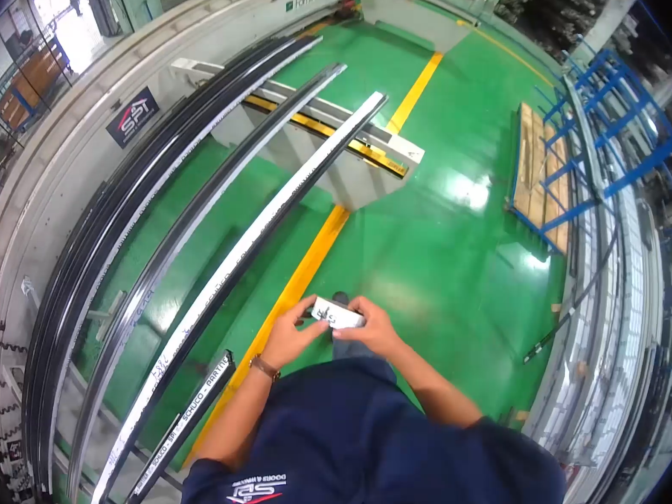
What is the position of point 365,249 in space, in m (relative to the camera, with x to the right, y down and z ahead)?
(0.187, -0.016, 1.660)

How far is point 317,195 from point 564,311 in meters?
2.459

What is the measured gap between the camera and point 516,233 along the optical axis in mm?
1900

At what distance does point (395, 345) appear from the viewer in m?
0.454

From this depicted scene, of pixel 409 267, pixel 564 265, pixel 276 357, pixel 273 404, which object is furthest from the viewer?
pixel 564 265

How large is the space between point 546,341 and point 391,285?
1700 millimetres

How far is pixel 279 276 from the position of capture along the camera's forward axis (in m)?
1.511

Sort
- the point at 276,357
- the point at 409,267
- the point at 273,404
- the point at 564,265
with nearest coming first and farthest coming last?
the point at 273,404 < the point at 276,357 < the point at 409,267 < the point at 564,265

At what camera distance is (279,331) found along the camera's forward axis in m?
0.463

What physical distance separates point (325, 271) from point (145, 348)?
1389mm

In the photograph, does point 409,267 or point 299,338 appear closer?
point 299,338

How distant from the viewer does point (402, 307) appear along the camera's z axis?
1464 mm

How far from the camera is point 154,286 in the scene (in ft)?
2.387

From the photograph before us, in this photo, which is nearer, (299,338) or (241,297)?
(299,338)

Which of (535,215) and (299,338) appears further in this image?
(535,215)

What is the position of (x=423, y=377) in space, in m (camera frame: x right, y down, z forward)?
(0.158, 0.221, 0.412)

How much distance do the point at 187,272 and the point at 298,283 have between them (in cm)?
85.2

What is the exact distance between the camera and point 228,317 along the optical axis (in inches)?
56.70

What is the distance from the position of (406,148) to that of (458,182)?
1283 mm

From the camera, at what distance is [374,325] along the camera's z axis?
470mm

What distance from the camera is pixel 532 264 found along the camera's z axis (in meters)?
1.862

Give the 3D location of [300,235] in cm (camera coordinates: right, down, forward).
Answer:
(-21.9, -10.1, 161.2)

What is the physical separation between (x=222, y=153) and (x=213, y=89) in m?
0.780
